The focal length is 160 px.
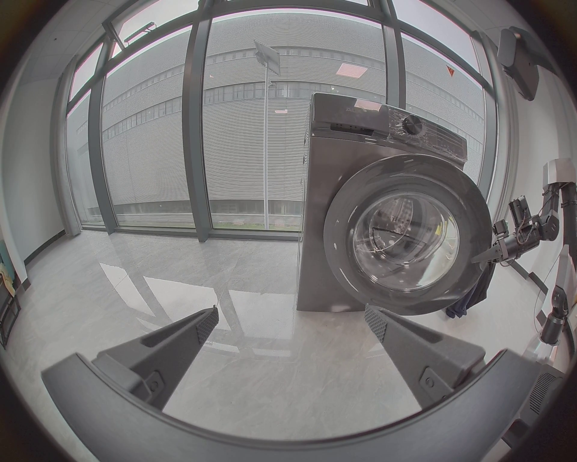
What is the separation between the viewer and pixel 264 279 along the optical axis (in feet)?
2.934

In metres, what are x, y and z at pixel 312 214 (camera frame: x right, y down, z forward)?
(0.073, -0.048, 0.470)

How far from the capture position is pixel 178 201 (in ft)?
4.006

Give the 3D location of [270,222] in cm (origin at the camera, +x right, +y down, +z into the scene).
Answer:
(-15.1, -6.9, 131.9)

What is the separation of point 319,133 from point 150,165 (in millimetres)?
1526

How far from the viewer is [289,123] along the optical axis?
96.7 centimetres

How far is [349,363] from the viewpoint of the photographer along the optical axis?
0.466 m

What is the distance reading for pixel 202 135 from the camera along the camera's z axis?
1.005 m

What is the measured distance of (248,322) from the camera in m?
0.633

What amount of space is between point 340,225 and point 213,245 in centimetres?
108.9

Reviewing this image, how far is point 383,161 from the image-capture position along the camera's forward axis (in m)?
0.375

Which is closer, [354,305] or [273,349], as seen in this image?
[273,349]

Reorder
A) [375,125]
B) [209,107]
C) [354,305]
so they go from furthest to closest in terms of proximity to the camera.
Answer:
1. [209,107]
2. [354,305]
3. [375,125]

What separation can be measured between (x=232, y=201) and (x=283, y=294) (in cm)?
85.2

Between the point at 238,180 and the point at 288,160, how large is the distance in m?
0.415

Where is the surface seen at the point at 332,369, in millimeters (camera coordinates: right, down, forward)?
(165, 515, 449)

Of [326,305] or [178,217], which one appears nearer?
[326,305]

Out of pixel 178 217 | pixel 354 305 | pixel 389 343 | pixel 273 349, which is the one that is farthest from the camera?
pixel 178 217

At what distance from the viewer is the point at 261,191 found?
3.941 ft

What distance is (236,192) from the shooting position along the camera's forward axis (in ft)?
3.968

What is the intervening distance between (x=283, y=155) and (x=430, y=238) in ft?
3.339

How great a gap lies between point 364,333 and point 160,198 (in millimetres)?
1827

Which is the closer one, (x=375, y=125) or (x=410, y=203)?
(x=375, y=125)
